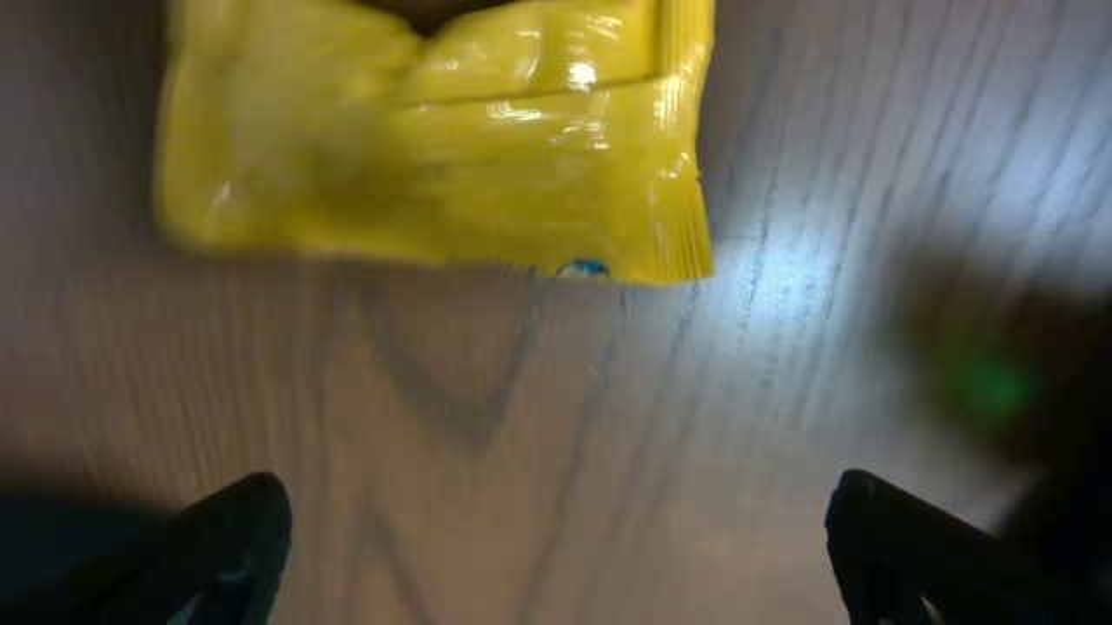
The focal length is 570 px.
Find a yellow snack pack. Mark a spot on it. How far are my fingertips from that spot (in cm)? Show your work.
Where the fingertips would meet: pixel (549, 516), depth ≈ 9.5 cm
Yellow snack pack: pixel (483, 144), depth ≈ 10.4 cm
Ahead = object depth - fingertip depth = 10.4 - 9.5 = 0.9 cm
Right of the fingertips ≈ -1.2 cm
Down from the fingertips ≈ -6.5 cm
Distance = √(ahead² + right² + down²) = √(0.9² + (-1.2)² + (-6.5)²) = 6.7 cm
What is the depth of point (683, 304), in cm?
14.1
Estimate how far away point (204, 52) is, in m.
0.11
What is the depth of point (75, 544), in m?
0.21
